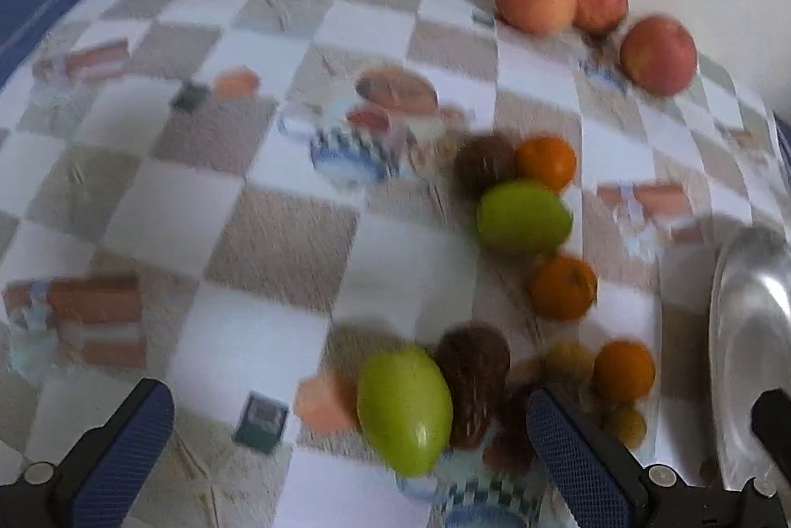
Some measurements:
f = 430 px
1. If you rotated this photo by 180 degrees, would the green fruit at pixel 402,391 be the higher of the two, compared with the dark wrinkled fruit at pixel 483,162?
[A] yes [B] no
A
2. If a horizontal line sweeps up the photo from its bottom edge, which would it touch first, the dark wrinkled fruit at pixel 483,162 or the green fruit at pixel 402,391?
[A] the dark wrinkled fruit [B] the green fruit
B
